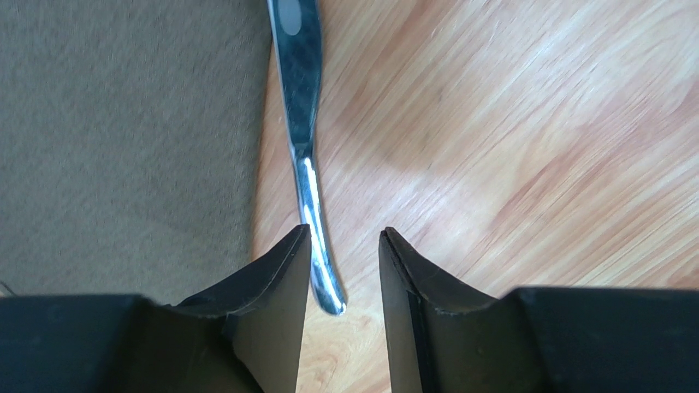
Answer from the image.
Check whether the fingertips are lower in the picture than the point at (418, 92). yes
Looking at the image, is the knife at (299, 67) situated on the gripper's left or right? left
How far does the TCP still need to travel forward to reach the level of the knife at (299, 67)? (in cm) approx. 6.8 cm
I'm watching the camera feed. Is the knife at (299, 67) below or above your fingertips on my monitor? above
